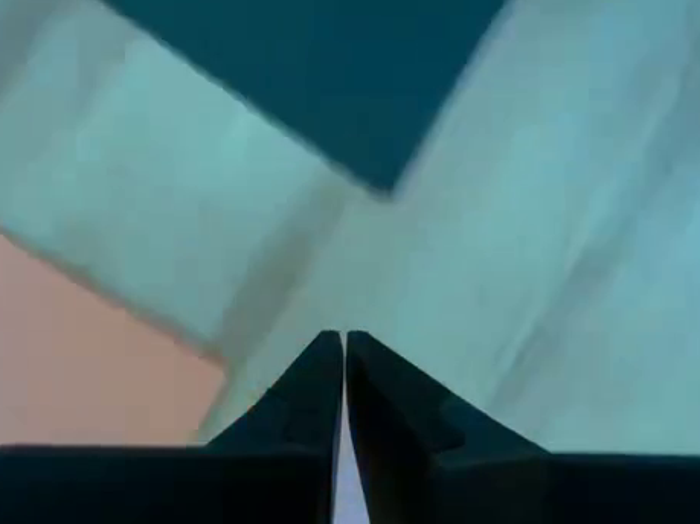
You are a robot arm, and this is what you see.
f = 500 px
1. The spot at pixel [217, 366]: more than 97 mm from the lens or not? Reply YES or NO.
YES.
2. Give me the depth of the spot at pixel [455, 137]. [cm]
18.7 cm.
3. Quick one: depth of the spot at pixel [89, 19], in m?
0.143 m.
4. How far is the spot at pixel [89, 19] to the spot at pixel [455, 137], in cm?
12.9 cm.
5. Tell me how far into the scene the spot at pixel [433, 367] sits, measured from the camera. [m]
0.192 m.
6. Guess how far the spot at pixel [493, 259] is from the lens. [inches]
7.7 in.
